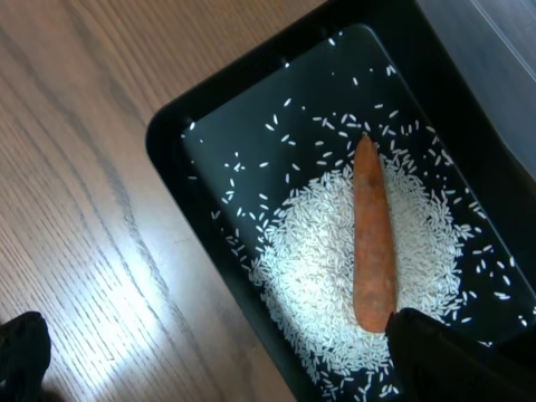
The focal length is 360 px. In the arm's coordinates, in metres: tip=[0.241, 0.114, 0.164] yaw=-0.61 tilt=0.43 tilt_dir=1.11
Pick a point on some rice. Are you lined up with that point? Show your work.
Rice: pixel (304, 268)
Going straight down, the gripper lands at: (229, 241)
Error right in the image ≈ 0.054 m
Error up in the image ≈ -0.018 m
Image right, in the arm's axes = (cos(yaw), sin(yaw)) = (cos(-0.61), sin(-0.61)) = (0.820, -0.573)
Image up, in the arm's axes = (-sin(yaw), cos(yaw)) = (0.573, 0.820)
Move = error right * image right + error up * image up = 0.054 * (0.820, -0.573) + (-0.018) * (0.573, 0.820) = (0.034, -0.046) m
Target = tip + move = (0.241, 0.114) + (0.034, -0.046) = (0.275, 0.068) m
Distance to move = sqrt(0.034^2 + (-0.046)^2) = 0.057 m
Lined up (within 0.02 m)? 0.057 >= 0.02, so no
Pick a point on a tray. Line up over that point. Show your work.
Tray: pixel (351, 39)
Going straight down, the gripper lands at: (229, 241)
Error right in the image ≈ 0.083 m
Error up in the image ≈ 0.142 m
Image right, in the arm's axes = (cos(yaw), sin(yaw)) = (cos(-0.61), sin(-0.61)) = (0.820, -0.573)
Image up, in the arm's axes = (-sin(yaw), cos(yaw)) = (0.573, 0.820)
Move = error right * image right + error up * image up = 0.083 * (0.820, -0.573) + 0.142 * (0.573, 0.820) = (0.149, 0.069) m
Target = tip + move = (0.241, 0.114) + (0.149, 0.069) = (0.390, 0.183) m
Distance to move = sqrt(0.149^2 + 0.069^2) = 0.164 m
Lined up already (within 0.02 m)? 0.164 >= 0.02, so no
